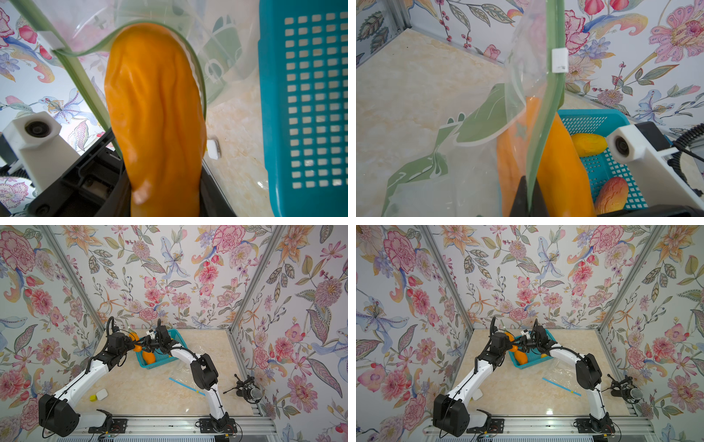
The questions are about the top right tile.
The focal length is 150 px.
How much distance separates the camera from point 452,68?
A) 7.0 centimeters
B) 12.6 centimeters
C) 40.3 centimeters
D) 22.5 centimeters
C)
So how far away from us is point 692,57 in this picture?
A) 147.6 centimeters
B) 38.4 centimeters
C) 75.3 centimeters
B)
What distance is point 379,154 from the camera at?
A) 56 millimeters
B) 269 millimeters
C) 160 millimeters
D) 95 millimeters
B)
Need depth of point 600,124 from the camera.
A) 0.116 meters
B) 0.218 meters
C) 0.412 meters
C)
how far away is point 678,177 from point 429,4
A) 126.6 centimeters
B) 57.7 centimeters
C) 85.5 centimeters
B)
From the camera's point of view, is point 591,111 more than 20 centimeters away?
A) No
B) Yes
B)
